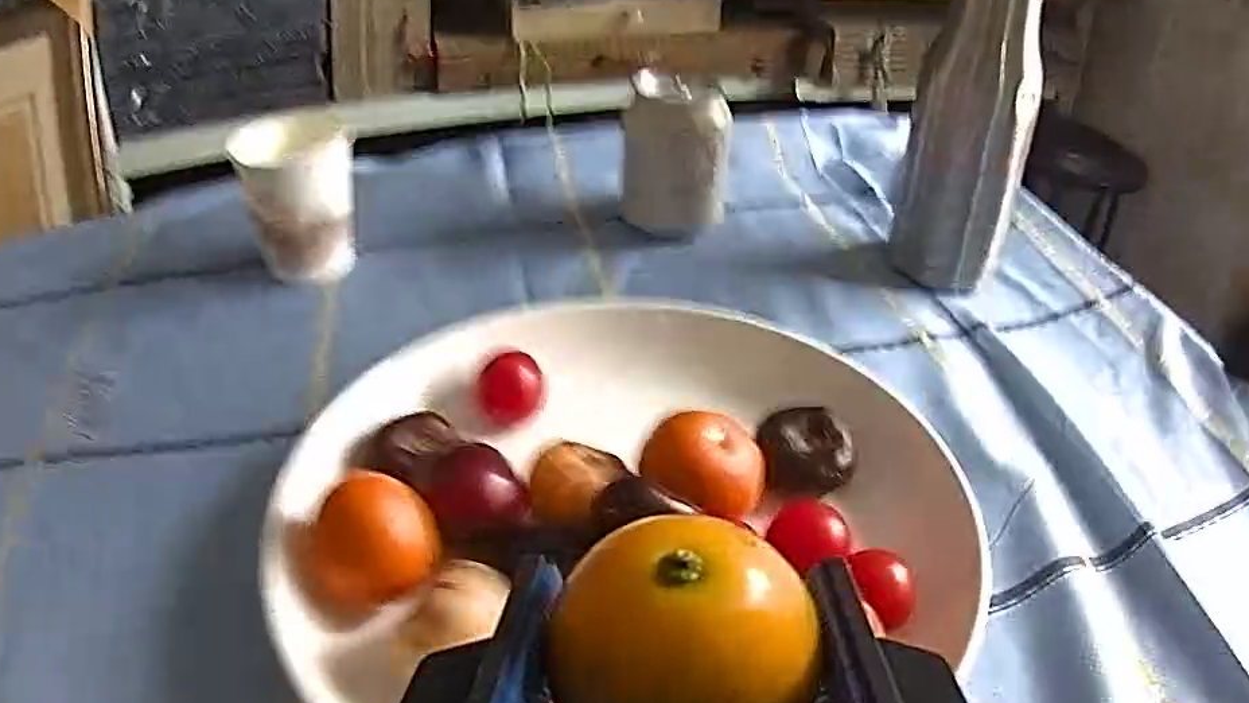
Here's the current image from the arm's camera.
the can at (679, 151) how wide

0.063 m

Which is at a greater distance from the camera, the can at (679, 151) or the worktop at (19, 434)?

the can

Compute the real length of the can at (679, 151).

0.097 m

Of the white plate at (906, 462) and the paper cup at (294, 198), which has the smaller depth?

the white plate

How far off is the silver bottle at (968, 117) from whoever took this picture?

0.422 m

